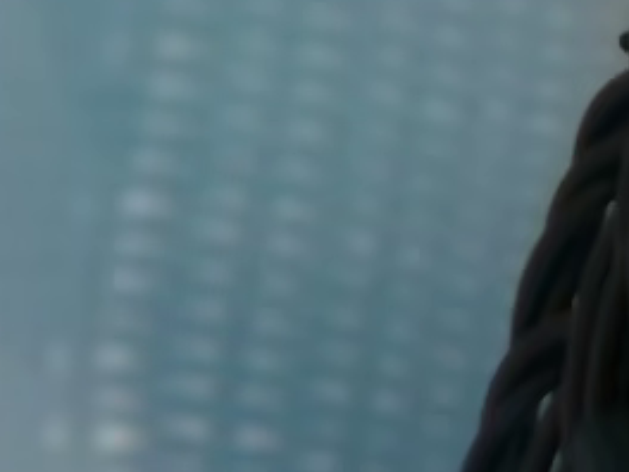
Work out whether point [70, 220] or point [606, 8] is the more distant one. Point [606, 8]
Tell me how far it is between point [561, 91] and point [606, 8]. Report lengths in m. 0.017 m
What's the z-distance of point [177, 415] from the camera (m)? 0.188 m
Estimate the camera's range to point [561, 91]. Report lengths in m. 0.208 m
What's the depth of point [79, 392] in this frame (m)? 0.180 m
So how far away from us is point [1, 132] in this picture (m)? 0.166 m
Give the depth of point [170, 115] relative to the camera. Report lengths in m. 0.177 m
